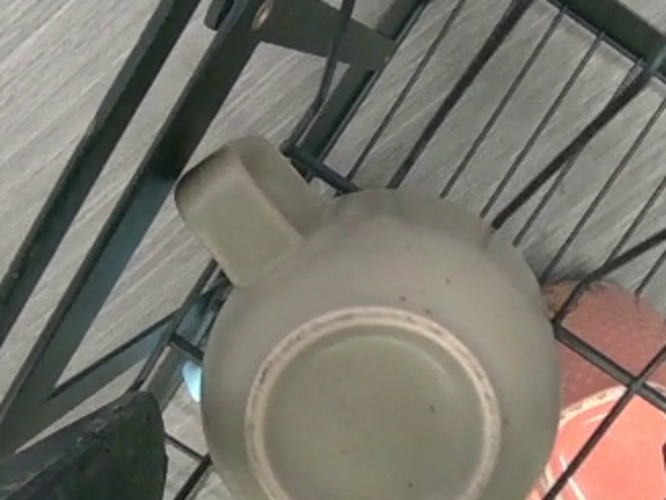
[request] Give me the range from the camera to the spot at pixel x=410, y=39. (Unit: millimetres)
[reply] Looks like 352 millimetres.
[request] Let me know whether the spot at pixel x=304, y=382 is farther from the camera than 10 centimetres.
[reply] Yes.
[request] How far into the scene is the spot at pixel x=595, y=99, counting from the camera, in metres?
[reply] Close to 0.34 metres.
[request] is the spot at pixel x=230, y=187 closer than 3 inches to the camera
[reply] No.
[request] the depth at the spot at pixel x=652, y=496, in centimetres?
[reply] The spot at pixel x=652, y=496 sits about 25 centimetres away.
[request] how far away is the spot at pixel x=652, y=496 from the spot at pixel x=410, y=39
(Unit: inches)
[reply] It's about 8 inches.
